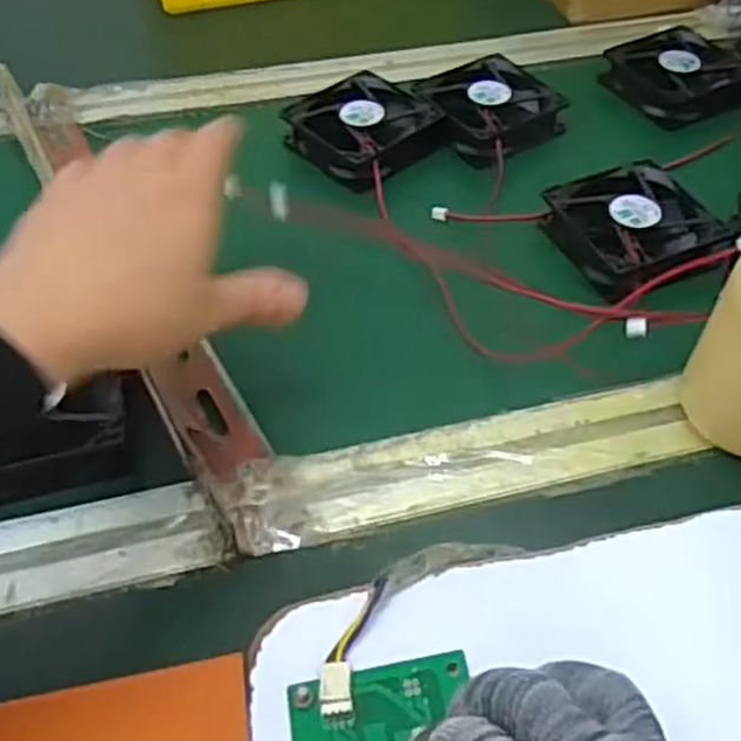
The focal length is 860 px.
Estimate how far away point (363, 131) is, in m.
0.558
